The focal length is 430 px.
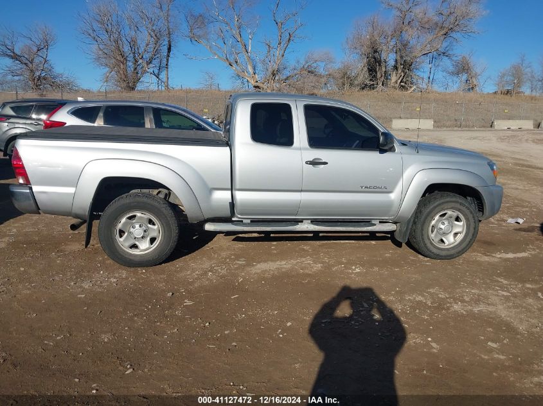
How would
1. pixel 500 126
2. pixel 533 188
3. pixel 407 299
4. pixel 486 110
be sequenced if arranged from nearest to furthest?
pixel 407 299 → pixel 533 188 → pixel 500 126 → pixel 486 110

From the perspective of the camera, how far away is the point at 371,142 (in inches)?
202

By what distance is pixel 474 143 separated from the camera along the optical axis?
69.9 ft

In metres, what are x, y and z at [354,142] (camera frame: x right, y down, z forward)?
(1.01, -0.73, 5.21)

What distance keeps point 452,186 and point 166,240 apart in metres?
3.58

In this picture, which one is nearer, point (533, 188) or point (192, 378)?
point (192, 378)

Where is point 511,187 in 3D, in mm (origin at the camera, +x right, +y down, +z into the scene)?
(5773, -371, 10328)

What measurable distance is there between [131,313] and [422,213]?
350 centimetres

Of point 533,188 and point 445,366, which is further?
point 533,188

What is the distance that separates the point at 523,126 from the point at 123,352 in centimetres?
3774

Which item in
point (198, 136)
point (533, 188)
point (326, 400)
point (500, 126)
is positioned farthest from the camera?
point (500, 126)

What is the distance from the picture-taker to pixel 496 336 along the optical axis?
3.64 meters

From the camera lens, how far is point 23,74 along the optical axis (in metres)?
44.8

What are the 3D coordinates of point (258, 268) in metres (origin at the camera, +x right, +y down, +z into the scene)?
(-0.15, 0.76, 5.00)

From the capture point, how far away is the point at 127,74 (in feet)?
156

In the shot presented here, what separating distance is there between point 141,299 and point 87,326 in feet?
1.95

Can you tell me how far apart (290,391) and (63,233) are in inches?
180

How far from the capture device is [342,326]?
147 inches

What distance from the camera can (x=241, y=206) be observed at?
4.89 meters

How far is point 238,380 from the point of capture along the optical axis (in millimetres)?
3014

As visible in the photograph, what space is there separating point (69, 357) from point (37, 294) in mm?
1299

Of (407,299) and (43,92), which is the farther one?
(43,92)

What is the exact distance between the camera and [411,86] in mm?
49500
